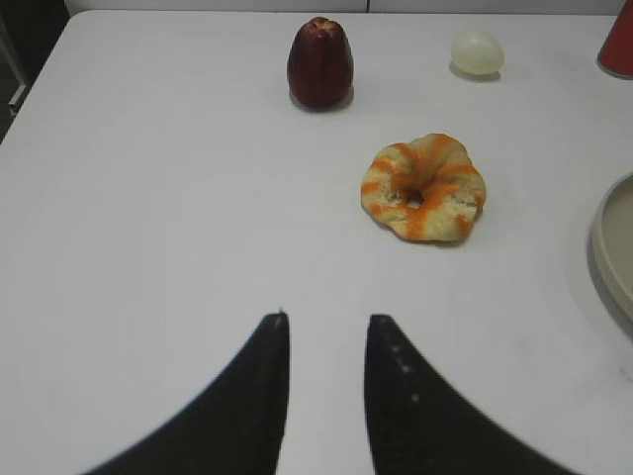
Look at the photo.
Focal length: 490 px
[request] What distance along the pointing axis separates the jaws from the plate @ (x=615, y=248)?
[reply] 24.8 centimetres
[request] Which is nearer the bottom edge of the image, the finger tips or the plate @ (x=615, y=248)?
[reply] the finger tips
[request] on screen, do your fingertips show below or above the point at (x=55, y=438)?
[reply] above
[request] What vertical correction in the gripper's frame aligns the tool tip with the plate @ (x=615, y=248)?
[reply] 8.0 centimetres down
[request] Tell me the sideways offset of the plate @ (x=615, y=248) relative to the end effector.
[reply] 22.6 centimetres right
